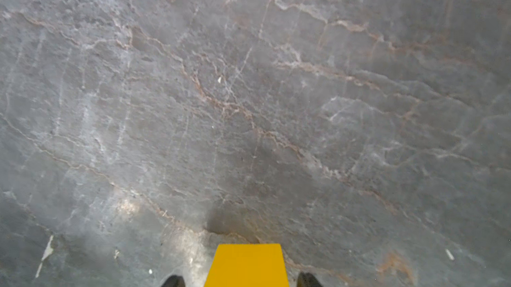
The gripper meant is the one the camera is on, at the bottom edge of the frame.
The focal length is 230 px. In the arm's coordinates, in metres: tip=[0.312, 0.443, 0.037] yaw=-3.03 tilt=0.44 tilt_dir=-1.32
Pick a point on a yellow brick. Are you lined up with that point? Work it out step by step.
Yellow brick: pixel (247, 267)
Spot straight below the gripper: (242, 285)
Gap right in the image ~ 0.002 m
Gap up in the image ~ 0.007 m
Image right, in the arm's axes = (cos(yaw), sin(yaw)) = (cos(-3.03), sin(-3.03)) = (-0.994, -0.111)
Image up, in the arm's axes = (-sin(yaw), cos(yaw)) = (0.111, -0.994)
Move = gap right * image right + gap up * image up = 0.002 * (-0.994, -0.111) + 0.007 * (0.111, -0.994) = (-0.001, -0.007) m
New position = tip + move = (0.312, 0.443) + (-0.001, -0.007) = (0.311, 0.436) m
Length of the move = sqrt((-0.001)**2 + (-0.007)**2) = 0.007 m
Lined up (within 0.02 m)? 0.007 < 0.02, so yes
